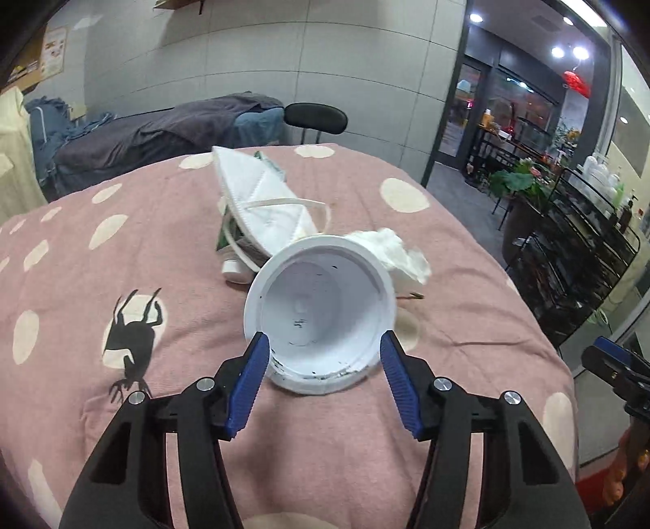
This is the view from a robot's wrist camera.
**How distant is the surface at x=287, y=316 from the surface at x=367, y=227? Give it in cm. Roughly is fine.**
15 cm

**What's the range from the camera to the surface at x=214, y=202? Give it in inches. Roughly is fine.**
10 in

